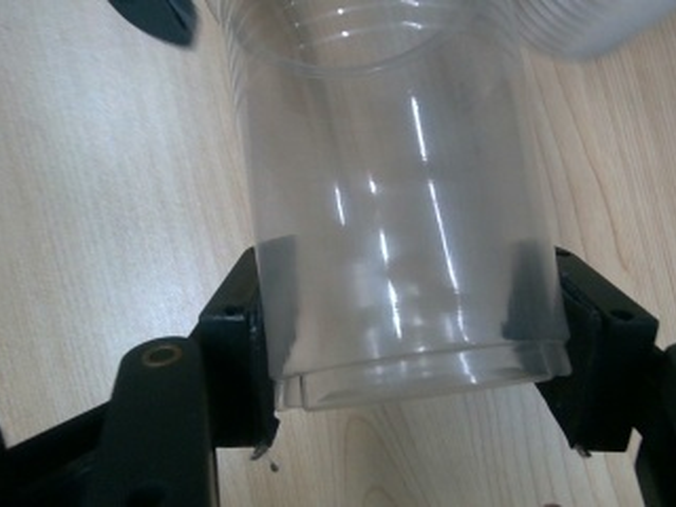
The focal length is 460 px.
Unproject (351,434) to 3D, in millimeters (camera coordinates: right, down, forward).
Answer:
(6, 72, 182)

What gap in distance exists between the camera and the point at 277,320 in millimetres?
76

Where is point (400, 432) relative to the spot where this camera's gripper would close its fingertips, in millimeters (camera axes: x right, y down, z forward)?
(11, 66, 72)

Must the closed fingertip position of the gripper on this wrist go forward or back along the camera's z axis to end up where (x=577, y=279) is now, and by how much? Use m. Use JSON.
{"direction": "back", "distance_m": 0.031}

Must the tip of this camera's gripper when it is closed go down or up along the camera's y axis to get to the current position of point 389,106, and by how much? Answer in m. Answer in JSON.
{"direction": "up", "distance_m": 0.029}

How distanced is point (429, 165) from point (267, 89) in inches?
1.19

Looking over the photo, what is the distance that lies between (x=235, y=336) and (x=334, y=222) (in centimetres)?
2.4

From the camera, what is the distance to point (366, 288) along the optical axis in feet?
0.229

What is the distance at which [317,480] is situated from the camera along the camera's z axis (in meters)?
0.181

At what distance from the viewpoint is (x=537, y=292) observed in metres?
0.075

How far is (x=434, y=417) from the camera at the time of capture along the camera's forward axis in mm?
185

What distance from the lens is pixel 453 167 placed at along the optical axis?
7.2cm

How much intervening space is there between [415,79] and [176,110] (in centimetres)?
13.4

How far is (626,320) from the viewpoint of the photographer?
0.069m

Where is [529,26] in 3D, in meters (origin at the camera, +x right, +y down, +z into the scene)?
(0.078, -0.093, 0.183)

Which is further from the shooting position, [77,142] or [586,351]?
[77,142]

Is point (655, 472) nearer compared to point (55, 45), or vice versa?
point (655, 472)

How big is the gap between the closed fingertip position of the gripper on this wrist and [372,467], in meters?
0.106

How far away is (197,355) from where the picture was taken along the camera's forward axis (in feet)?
0.224

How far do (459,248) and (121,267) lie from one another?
0.146 metres

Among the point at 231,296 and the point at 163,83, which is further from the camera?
the point at 163,83

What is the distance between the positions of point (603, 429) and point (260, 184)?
7.1 cm

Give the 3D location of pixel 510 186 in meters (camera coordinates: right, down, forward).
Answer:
(0.029, -0.011, 0.075)

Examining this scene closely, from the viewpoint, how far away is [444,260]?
0.231 feet
